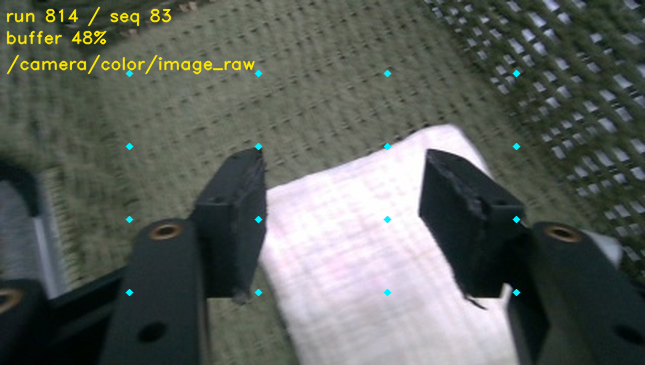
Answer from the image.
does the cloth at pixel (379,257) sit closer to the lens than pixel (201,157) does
yes
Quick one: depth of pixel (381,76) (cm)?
approx. 23.1 cm
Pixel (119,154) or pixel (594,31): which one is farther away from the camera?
pixel (119,154)
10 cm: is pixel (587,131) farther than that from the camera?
yes
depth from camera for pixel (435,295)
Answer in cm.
approx. 17.1 cm
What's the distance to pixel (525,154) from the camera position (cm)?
approx. 20.7 cm
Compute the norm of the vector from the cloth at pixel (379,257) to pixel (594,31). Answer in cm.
approx. 14.3 cm
